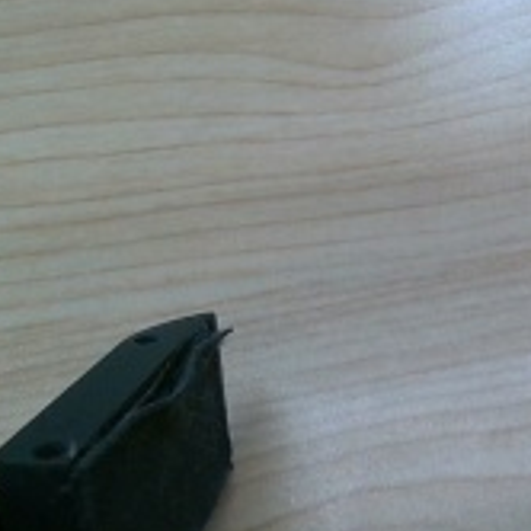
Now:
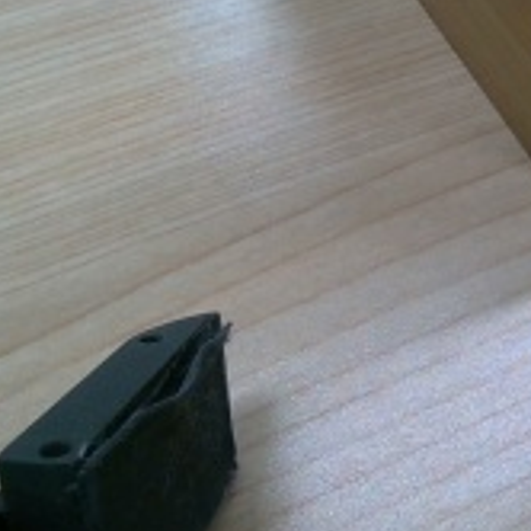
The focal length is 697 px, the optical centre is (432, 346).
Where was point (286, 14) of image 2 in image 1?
out of view
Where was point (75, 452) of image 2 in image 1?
on the gripper
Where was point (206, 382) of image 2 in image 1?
on the gripper
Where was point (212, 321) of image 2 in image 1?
on the gripper
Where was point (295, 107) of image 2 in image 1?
out of view
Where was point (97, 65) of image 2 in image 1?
out of view
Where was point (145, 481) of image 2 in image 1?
on the gripper
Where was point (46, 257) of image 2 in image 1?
out of view
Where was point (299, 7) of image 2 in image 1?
out of view
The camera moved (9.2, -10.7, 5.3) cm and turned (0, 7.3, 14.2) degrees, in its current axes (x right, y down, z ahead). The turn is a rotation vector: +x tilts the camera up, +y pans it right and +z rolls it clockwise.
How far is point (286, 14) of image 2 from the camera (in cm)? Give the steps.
Match in image 1: out of view, so can't triangulate
Depth by eye ≈ 14.5 cm
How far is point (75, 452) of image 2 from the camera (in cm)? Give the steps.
Match in image 1: it moves with the camera, so can't triangulate
Depth by eye ≈ 6.0 cm
